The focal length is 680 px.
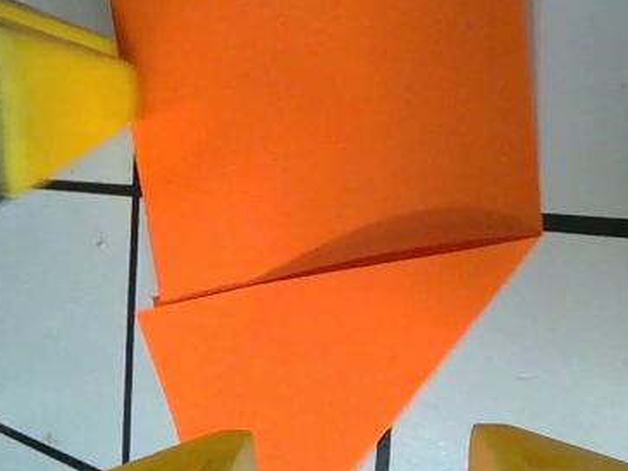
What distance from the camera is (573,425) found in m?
0.143

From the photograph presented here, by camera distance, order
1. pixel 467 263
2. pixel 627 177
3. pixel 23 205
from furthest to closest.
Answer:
pixel 23 205, pixel 467 263, pixel 627 177

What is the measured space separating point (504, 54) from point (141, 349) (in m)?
0.149

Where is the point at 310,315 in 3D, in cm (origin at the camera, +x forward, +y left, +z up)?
(16.9, 0.1, -2.0)

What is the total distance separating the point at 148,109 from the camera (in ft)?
0.577

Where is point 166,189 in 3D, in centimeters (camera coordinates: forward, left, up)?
(17.8, 3.8, 1.2)

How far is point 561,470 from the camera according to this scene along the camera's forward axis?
74 millimetres

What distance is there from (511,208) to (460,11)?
0.154 ft

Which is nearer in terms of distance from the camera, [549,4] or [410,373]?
[549,4]

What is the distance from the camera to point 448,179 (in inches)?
6.14

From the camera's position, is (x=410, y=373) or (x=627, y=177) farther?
(x=410, y=373)

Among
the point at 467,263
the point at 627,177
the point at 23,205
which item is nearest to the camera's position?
the point at 627,177

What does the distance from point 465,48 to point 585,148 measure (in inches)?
1.41

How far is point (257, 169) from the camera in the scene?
0.171m

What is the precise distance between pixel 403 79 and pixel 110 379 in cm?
14.8

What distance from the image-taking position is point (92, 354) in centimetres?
24.4

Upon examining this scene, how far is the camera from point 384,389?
0.167 meters

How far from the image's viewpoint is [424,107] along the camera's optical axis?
0.157 meters

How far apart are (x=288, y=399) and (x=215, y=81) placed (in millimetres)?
82

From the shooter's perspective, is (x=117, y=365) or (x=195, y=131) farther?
(x=117, y=365)

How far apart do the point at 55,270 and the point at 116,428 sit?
6.3 centimetres

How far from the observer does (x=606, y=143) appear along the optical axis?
137 millimetres

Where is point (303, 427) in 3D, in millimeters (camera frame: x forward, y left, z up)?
(174, 2, -48)
